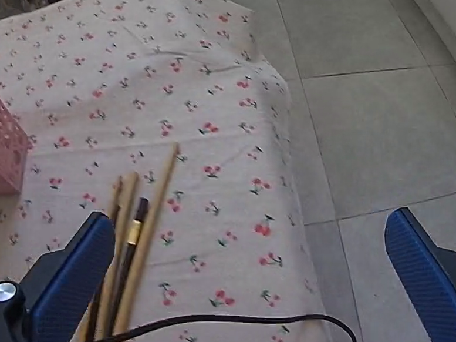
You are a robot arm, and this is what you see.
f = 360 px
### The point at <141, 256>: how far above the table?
0.0 cm.

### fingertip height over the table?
14.5 cm.

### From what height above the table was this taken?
27.1 cm.

